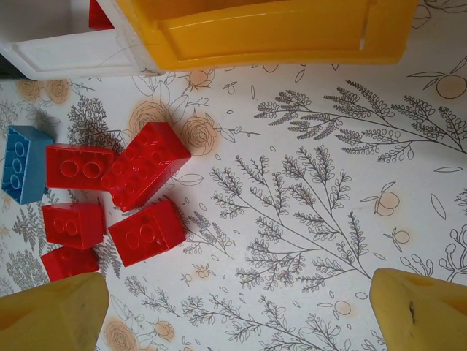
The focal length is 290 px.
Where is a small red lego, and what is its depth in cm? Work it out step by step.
Position in the image: (153, 230)
Endpoints: (138, 212), (156, 254)
Size in pixels = √((156 - 138)² + (254 - 212)²) = 46 px
True size ≈ 3.1 cm
Depth = focal length × true size / size in pixels = 290 × 3.1 / 46 = 19.5 cm
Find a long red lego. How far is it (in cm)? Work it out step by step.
Position in the image: (74, 166)
Endpoints: (78, 189), (81, 146)
Size in pixels = √((81 - 78)² + (189 - 146)²) = 43 px
True size ≈ 3.3 cm
Depth = focal length × true size / size in pixels = 290 × 3.3 / 43 = 22.3 cm
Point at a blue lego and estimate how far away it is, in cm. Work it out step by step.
Position in the image: (23, 182)
Endpoints: (21, 204), (31, 126)
Size in pixels = √((31 - 21)² + (204 - 126)²) = 79 px
True size ≈ 7.0 cm
Depth = focal length × true size / size in pixels = 290 × 7.0 / 79 = 25.7 cm
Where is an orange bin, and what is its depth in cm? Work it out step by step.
Position in the image: (187, 34)
Endpoints: (139, 35), (407, 35)
Size in pixels = 407 - 139 = 268 px
True size ≈ 11.8 cm
Depth = focal length × true size / size in pixels = 290 × 11.8 / 268 = 12.8 cm
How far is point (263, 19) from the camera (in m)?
0.119
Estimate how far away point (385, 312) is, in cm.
8.6
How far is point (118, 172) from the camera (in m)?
0.195
